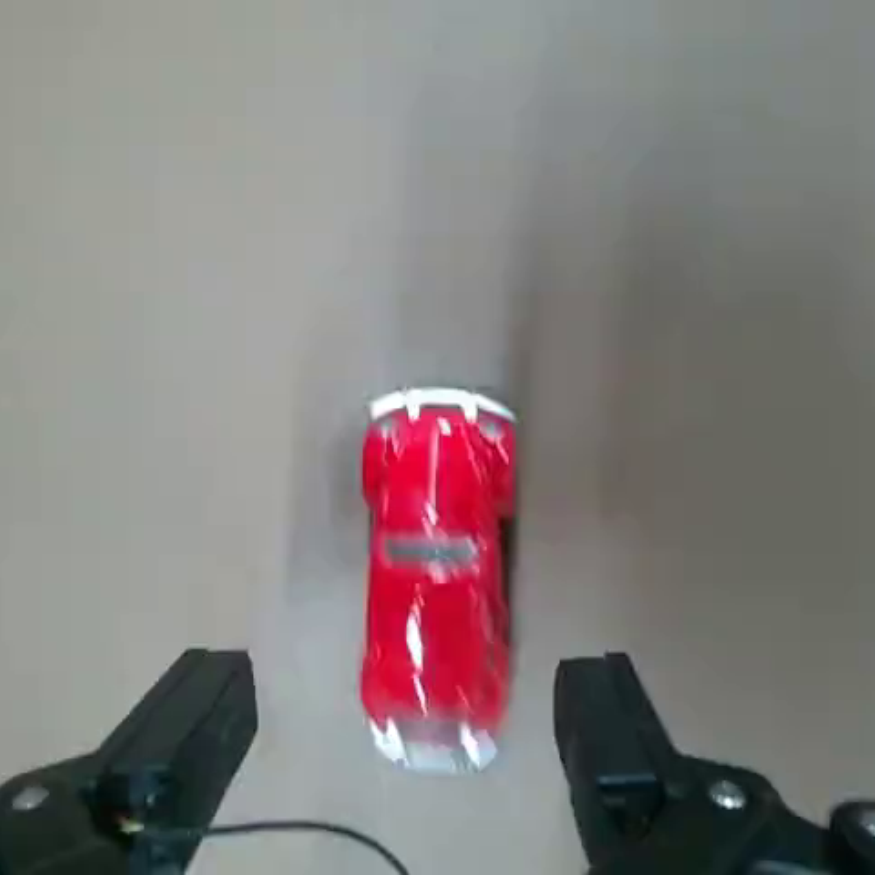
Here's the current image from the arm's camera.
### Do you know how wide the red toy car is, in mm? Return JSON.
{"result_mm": 39}

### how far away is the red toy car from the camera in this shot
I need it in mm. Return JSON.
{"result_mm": 196}

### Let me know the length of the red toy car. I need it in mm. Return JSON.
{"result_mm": 116}

